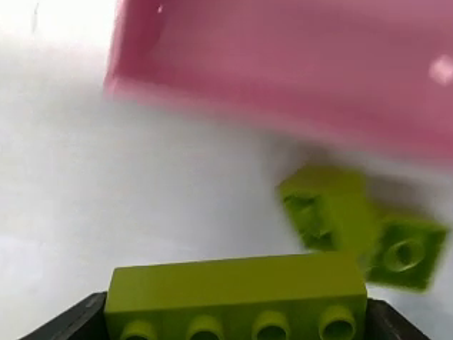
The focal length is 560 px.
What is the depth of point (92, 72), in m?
0.213
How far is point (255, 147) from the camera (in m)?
0.231
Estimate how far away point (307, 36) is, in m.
0.214
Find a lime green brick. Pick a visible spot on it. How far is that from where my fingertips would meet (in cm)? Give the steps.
Where the fingertips would meet: at (228, 311), depth: about 14.9 cm
Lime green brick: at (329, 207), depth: about 21.1 cm
Forward = object depth - fingertip depth = 21.1 - 14.9 = 6.2 cm
Right of the fingertips: about 3.5 cm
Down from the fingertips: about -3.2 cm
Distance = sqrt(forward^2 + right^2 + down^2) = sqrt(6.2^2 + 3.5^2 + (-3.2)^2) = 7.8 cm
